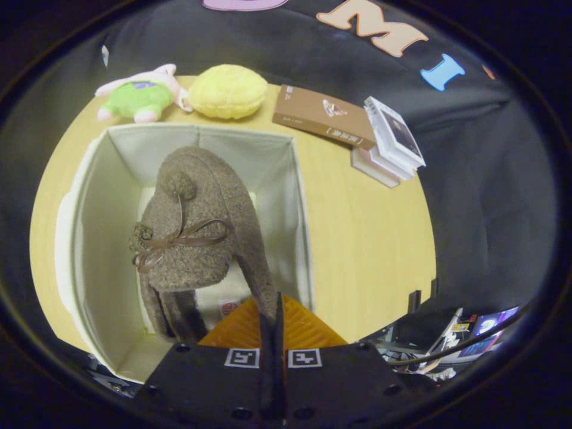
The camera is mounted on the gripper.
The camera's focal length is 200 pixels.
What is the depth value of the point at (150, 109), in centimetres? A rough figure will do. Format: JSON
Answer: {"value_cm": 24}
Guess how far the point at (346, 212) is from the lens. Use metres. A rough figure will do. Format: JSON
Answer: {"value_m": 0.43}
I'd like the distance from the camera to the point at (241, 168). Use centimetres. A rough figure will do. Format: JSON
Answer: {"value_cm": 24}
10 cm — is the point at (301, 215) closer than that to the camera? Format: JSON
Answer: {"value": false}
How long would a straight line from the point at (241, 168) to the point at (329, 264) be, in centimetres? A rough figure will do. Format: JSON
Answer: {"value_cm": 27}
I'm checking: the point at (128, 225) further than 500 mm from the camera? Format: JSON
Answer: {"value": false}
